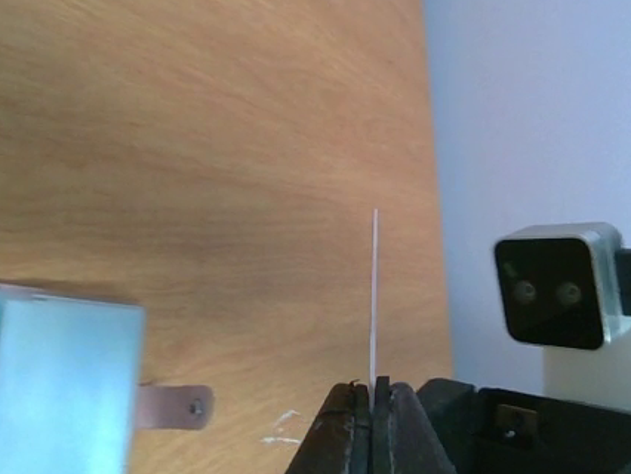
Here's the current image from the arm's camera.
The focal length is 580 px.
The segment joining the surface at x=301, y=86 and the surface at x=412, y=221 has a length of 24.3 cm.
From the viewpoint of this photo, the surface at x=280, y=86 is 44.8 cm away.
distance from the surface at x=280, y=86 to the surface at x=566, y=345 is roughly 31.7 cm
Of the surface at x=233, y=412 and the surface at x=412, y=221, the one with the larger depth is the surface at x=412, y=221.
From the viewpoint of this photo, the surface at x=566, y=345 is 19.6 cm away.
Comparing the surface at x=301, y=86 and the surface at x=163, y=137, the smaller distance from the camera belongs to the surface at x=163, y=137.
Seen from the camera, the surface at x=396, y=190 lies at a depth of 62.3 cm.
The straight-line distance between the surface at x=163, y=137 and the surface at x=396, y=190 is 33.4 cm.
